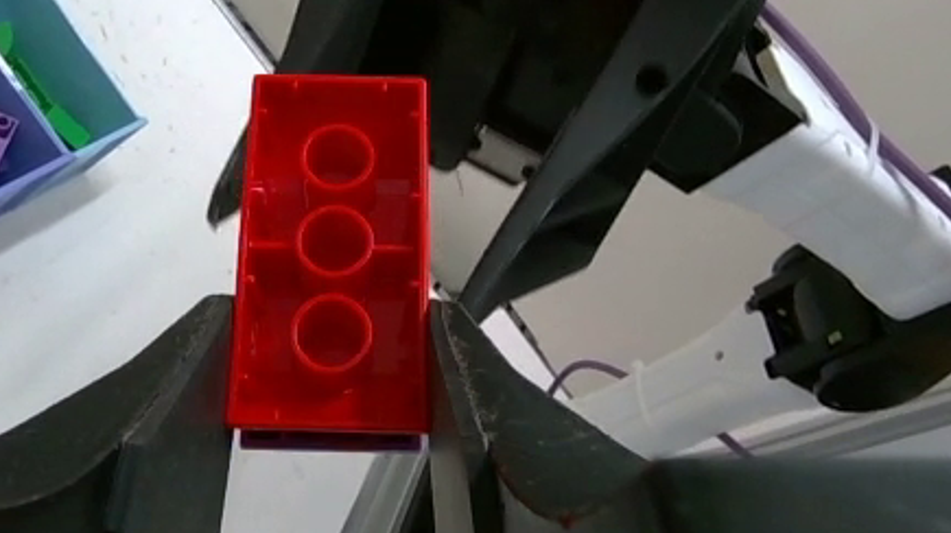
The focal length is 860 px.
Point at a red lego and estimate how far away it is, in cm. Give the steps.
Pixel: (331, 256)
Endpoints: (239, 261), (427, 261)
Span in the image = 427 - 239 = 188 px
Physical span ≈ 3.1 cm
Depth = focal length * physical span / span in the image = 860 * 3.1 / 188 = 14.2 cm
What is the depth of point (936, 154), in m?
0.767
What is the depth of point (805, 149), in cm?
35.9
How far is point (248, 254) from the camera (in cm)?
14.2
